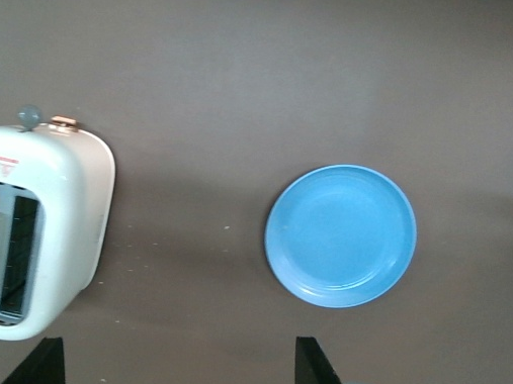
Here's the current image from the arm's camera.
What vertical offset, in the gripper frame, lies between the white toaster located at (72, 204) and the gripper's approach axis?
In the wrist view, the vertical jog that puts the tool tip in line with the white toaster located at (72, 204) is 3.4 centimeters up.
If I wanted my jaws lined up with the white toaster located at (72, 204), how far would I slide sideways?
For the fingers to line up with the white toaster located at (72, 204), the hand should shift 12.4 centimeters left.
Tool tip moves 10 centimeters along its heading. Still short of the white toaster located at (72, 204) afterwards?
Yes
